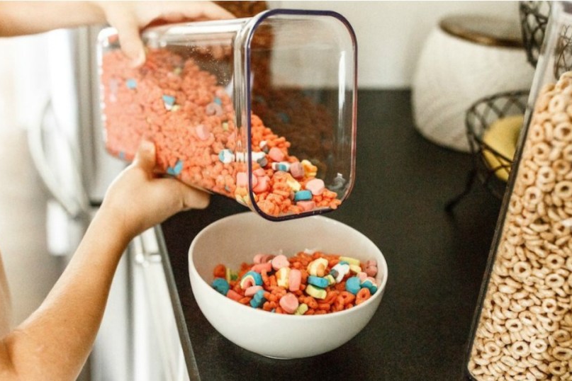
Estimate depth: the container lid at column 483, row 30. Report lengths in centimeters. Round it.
101 cm
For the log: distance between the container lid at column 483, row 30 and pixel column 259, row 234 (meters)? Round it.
0.40 m
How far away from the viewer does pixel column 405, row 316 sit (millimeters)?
750 mm
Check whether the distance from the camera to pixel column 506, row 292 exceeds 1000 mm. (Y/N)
N
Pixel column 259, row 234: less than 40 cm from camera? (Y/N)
N
